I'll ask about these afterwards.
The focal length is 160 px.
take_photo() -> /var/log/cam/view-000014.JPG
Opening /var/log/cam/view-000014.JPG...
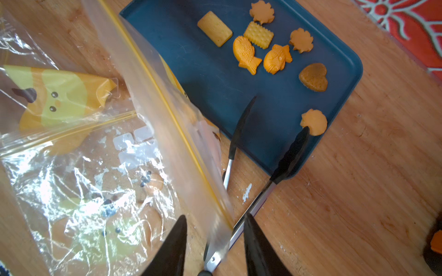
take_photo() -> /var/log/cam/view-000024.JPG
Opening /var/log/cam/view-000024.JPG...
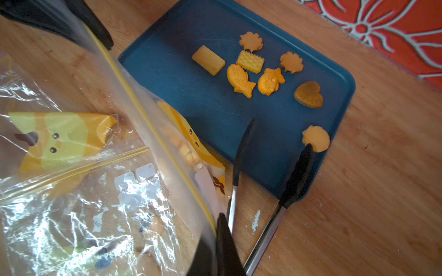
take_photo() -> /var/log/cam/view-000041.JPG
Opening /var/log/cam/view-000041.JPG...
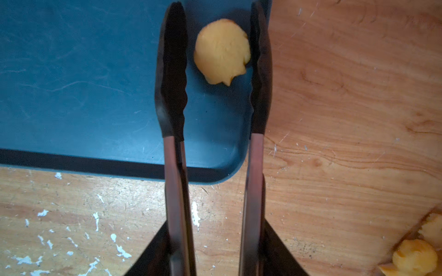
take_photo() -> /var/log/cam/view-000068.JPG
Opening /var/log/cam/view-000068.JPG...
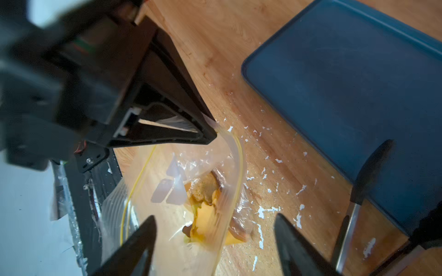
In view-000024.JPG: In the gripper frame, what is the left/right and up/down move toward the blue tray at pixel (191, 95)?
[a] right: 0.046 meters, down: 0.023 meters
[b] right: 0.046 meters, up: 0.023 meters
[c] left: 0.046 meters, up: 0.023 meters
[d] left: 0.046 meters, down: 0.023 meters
c
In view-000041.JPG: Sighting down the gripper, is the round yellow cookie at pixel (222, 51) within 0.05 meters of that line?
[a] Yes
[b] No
b
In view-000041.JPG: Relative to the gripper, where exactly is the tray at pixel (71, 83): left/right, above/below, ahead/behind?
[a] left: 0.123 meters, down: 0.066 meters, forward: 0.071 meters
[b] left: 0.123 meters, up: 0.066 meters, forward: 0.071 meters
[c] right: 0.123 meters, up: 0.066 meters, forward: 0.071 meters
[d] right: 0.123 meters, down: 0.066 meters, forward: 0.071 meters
b
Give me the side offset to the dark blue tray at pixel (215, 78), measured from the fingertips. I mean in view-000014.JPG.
Left: 0.004 meters.
